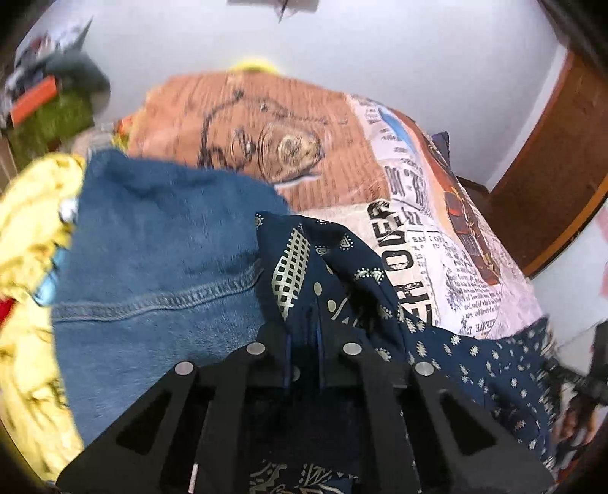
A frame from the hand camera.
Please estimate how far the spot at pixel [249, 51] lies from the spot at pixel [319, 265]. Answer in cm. 116.9 cm.
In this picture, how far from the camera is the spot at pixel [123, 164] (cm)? 16.1 cm.
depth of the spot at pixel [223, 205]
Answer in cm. 18.9 cm.
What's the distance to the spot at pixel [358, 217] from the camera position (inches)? 12.1 in.
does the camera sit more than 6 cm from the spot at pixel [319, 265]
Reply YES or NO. YES.
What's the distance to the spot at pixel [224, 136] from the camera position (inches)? 11.9 in.
